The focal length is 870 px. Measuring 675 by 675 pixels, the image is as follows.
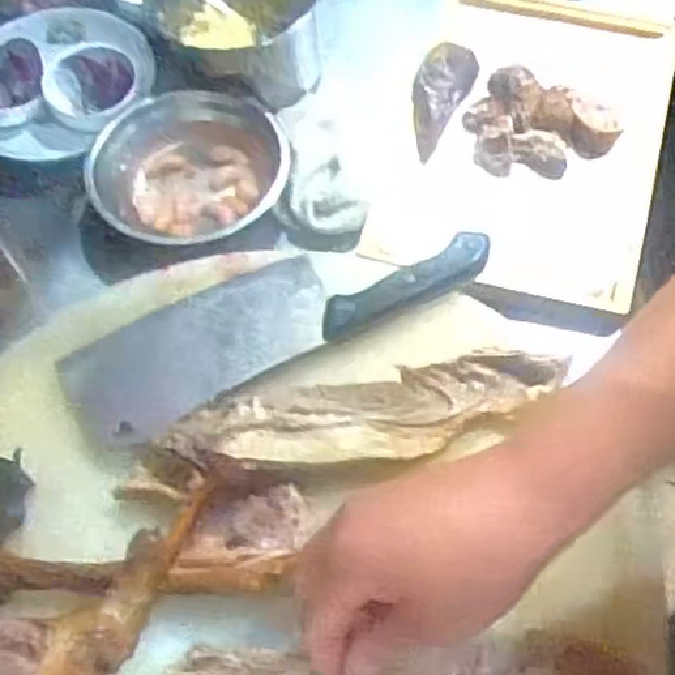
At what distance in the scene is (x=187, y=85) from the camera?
786mm

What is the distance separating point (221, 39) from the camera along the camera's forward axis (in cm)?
83.2

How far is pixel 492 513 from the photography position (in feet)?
1.247

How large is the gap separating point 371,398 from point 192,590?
6.02 inches

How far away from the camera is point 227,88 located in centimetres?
78.8

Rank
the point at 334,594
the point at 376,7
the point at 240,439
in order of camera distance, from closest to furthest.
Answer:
the point at 334,594 → the point at 240,439 → the point at 376,7

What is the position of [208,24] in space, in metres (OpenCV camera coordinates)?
(-0.117, -0.285, 0.832)

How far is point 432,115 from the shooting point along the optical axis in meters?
0.771

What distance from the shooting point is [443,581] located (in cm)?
39.0

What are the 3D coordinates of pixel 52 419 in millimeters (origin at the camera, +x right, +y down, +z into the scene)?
(-175, 52, 551)

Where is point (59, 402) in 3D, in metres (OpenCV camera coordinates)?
(-0.174, 0.042, 0.561)

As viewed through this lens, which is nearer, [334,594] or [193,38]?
[334,594]

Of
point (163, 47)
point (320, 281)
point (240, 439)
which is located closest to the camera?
point (240, 439)

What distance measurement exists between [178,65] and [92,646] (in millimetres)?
510

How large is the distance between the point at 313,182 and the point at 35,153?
0.270 metres

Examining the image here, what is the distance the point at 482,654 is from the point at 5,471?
0.984ft

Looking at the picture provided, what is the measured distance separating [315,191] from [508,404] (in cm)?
29.2

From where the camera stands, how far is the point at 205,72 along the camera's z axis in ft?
2.550

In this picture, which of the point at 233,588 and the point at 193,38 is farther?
the point at 193,38

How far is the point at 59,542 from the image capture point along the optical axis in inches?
20.00

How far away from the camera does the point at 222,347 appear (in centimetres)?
56.6

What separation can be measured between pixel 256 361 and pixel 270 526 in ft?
0.379

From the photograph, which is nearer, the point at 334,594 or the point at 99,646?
the point at 334,594
